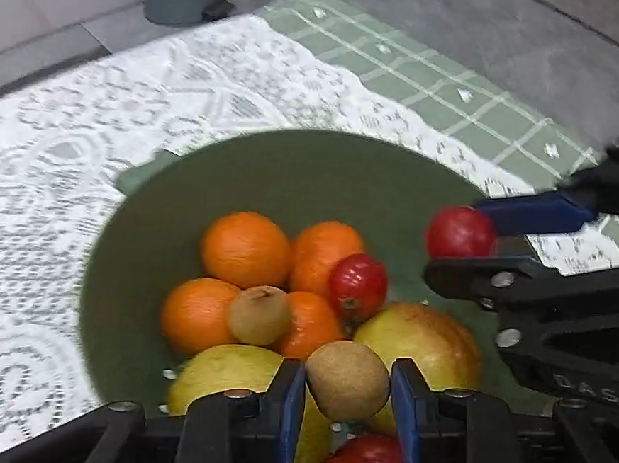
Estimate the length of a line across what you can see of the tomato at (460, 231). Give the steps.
Actual span ~ 2.8 cm
Edges: (425, 232), (494, 231)
Span in the image = sqrt((494 - 425)**2 + (232 - 231)**2) = 69 px
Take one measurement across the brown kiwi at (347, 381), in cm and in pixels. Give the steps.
Actual span ~ 2.4 cm
Edges: (344, 340), (350, 421)
Span in the image = sqrt((350 - 344)**2 + (421 - 340)**2) = 81 px
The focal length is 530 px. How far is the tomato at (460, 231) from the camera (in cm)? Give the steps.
Depth = focal length * actual span / span in the image = 530 * 2.8 / 69 = 21.5 cm
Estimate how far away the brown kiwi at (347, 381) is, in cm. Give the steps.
Depth = focal length * actual span / span in the image = 530 * 2.4 / 81 = 15.7 cm
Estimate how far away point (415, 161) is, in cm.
26.8
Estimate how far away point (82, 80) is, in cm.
41.1
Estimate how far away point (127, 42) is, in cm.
125.5
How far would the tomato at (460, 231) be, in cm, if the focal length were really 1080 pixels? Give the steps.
Depth = focal length * actual span / span in the image = 1080 * 2.8 / 69 = 43.8 cm
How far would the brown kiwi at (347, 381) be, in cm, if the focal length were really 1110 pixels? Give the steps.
Depth = focal length * actual span / span in the image = 1110 * 2.4 / 81 = 32.9 cm
